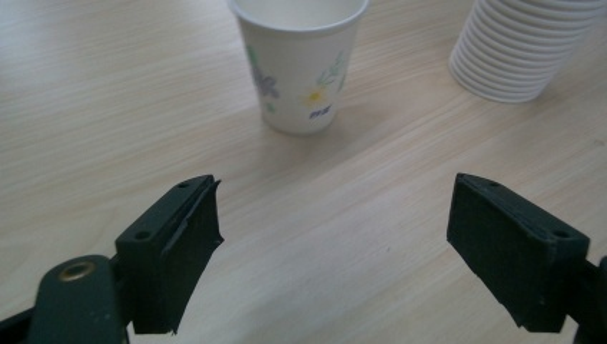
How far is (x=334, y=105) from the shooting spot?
0.657 ft

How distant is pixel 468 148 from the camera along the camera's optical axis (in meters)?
0.21

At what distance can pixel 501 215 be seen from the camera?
0.07m

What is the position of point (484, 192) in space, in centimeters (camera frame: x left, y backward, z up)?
(-4.7, -8.1, -0.5)

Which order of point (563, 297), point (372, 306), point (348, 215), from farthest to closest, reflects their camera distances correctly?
point (348, 215), point (372, 306), point (563, 297)

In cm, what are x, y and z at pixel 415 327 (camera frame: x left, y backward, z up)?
(-5.2, -14.4, -7.2)

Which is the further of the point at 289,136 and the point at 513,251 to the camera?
the point at 289,136

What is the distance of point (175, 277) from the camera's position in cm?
6.9

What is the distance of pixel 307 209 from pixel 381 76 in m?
0.13

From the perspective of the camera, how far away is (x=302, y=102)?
0.18m

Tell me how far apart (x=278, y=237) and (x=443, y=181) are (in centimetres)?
10.7

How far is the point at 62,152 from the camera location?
19.8 cm

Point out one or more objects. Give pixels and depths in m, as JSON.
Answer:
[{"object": "cup", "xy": [301, 65], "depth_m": 0.162}]

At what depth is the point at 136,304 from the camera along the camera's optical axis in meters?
0.07

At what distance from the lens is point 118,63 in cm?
25.0

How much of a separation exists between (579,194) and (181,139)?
252 mm

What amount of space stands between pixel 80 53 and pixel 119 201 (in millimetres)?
160

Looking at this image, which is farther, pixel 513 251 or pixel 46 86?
pixel 46 86
